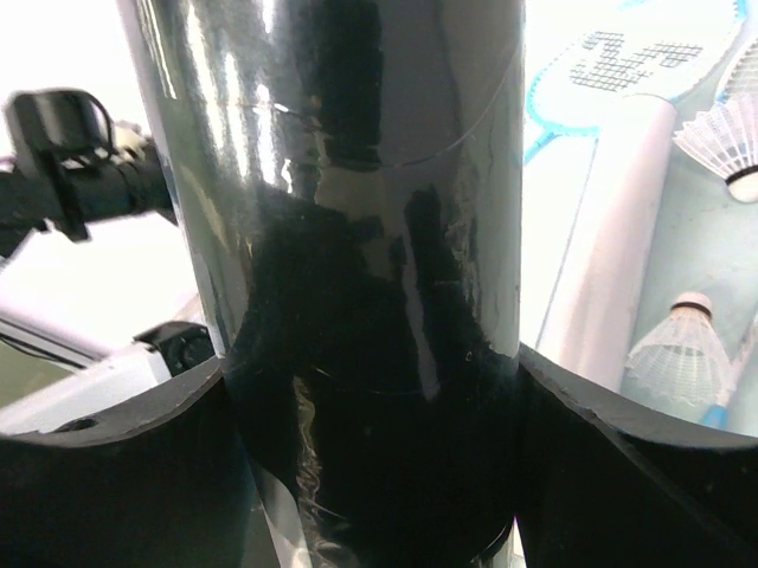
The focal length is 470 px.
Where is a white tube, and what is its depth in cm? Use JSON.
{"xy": [590, 316], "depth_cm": 34.2}
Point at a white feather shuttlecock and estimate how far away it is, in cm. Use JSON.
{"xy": [678, 367], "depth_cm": 32.1}
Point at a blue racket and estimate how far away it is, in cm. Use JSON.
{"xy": [659, 46], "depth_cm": 50.7}
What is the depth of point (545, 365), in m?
0.109
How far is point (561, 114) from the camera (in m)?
0.533
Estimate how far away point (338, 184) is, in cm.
6.2
